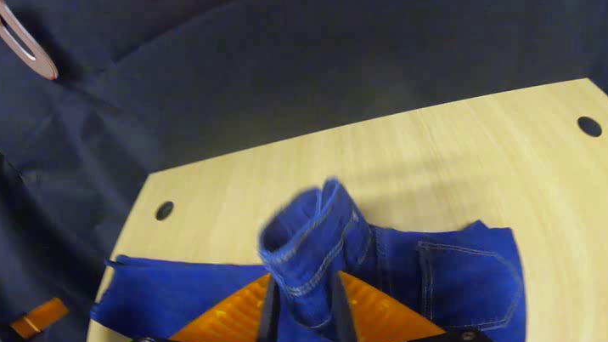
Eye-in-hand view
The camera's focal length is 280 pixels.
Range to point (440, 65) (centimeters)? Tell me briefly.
The depth of point (440, 65) is 35.8 centimeters.
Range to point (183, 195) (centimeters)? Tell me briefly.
The depth of point (183, 195) is 55.1 centimeters.
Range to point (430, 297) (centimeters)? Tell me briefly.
The depth of point (430, 297) is 22.7 centimeters.
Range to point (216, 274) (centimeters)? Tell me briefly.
The depth of point (216, 274) is 35.9 centimeters.
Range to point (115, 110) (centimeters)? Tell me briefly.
The depth of point (115, 110) is 42.8 centimeters.
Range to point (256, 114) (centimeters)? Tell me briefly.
The depth of point (256, 114) is 46.5 centimeters.
